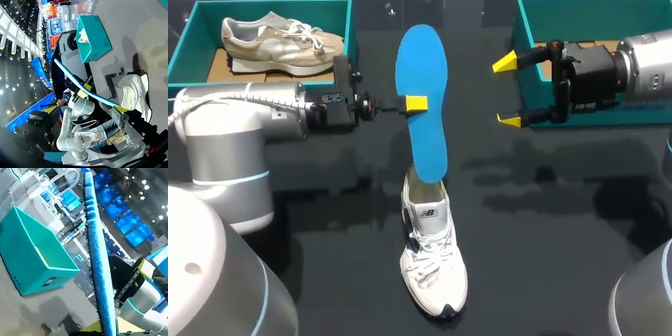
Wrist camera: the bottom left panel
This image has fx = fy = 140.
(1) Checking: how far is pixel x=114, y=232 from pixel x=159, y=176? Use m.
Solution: approx. 3.494 metres
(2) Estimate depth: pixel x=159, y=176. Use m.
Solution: approx. 4.116 metres
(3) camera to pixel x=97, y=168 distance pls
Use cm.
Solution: approx. 690.5 centimetres
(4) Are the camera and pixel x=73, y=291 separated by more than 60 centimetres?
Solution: yes
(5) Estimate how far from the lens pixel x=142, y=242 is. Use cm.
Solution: approx. 612.1 centimetres
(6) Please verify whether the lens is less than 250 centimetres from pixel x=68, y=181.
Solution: no
